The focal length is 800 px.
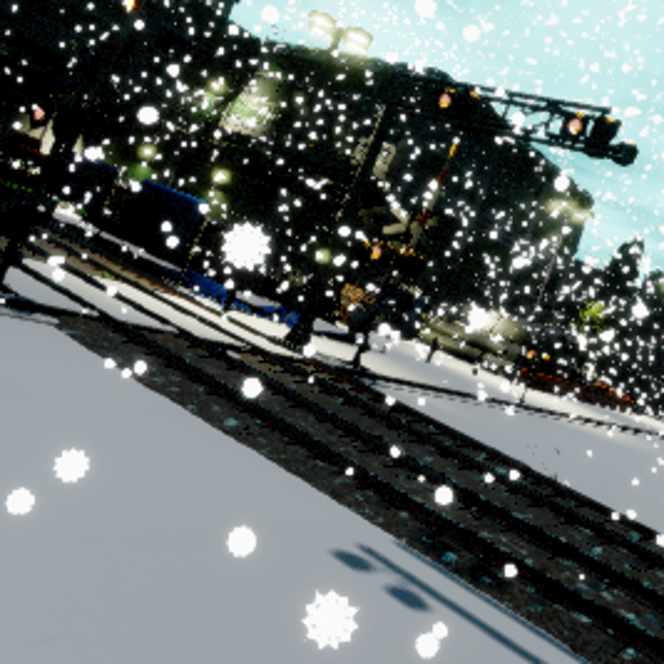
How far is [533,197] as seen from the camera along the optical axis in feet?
183

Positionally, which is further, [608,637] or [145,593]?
[608,637]

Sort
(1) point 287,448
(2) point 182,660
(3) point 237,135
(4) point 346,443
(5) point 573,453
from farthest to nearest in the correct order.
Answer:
(3) point 237,135 > (5) point 573,453 > (4) point 346,443 > (1) point 287,448 > (2) point 182,660

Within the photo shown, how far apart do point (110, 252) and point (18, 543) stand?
81.9 feet

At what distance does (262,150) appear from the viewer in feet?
166

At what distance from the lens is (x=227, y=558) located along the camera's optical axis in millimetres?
8440

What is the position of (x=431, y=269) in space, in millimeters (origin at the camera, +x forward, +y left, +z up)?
(49166, -6324, 4092)

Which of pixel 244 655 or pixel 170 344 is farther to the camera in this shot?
pixel 170 344

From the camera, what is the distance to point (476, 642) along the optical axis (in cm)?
855

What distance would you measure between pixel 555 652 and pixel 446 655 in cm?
172

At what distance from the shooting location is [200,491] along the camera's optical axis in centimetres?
1002

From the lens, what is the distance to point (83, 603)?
6713mm

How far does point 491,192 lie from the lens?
51.2 metres

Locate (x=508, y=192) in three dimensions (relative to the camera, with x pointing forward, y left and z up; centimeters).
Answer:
(5299, -1225, 972)

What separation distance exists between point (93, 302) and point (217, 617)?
41.4 feet

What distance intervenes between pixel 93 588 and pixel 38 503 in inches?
58.5

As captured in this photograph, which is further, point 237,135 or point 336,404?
point 237,135

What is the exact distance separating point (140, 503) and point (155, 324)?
389 inches

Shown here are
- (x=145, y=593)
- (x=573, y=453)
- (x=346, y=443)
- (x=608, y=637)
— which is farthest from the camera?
(x=573, y=453)

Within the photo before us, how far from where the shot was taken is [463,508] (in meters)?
13.3

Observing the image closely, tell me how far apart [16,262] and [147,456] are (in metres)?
7.16

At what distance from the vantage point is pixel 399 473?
1406 cm

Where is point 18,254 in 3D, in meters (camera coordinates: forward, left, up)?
(15.94, 5.83, 1.62)
